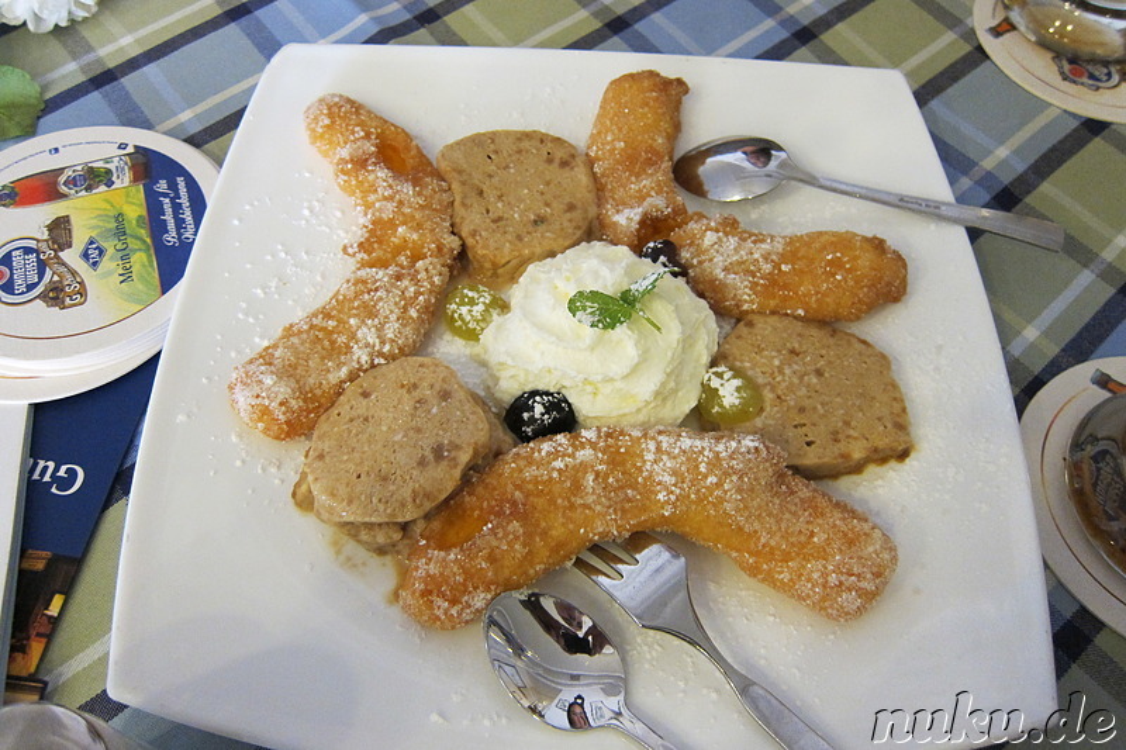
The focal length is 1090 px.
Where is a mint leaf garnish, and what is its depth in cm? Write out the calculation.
Pixel: (614, 306)
Edge pixels: (572, 314), (667, 272)
Size in pixels = √((667 − 572)² + (314 − 272)²) = 104 px
Physical size ≈ 3.3 cm
Depth = focal length × physical size ÷ size in pixels = 1090 × 3.3 ÷ 104 = 34.6 cm
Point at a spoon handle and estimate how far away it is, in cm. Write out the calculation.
Pixel: (956, 213)
Edge pixels: (801, 179), (1063, 238)
Size in pixels = √((1063 − 801)² + (238 − 179)²) = 269 px
Physical size ≈ 10.1 cm
Depth = focal length × physical size ÷ size in pixels = 1090 × 10.1 ÷ 269 = 40.9 cm
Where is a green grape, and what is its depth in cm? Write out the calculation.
Pixel: (729, 397)
Edge pixels: (704, 387), (762, 410)
Size in pixels = √((762 − 704)² + (410 − 387)²) = 62 px
Physical size ≈ 2.0 cm
Depth = focal length × physical size ÷ size in pixels = 1090 × 2.0 ÷ 62 = 35.2 cm
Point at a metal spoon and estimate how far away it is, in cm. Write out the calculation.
Pixel: (777, 168)
Edge pixels: (679, 159), (1061, 235)
Size in pixels = √((1061 − 679)² + (235 − 159)²) = 389 px
Physical size ≈ 14.9 cm
Depth = focal length × physical size ÷ size in pixels = 1090 × 14.9 ÷ 389 = 41.8 cm
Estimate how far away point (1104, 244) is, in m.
0.46
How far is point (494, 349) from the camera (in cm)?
36.6
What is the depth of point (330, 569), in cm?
33.2
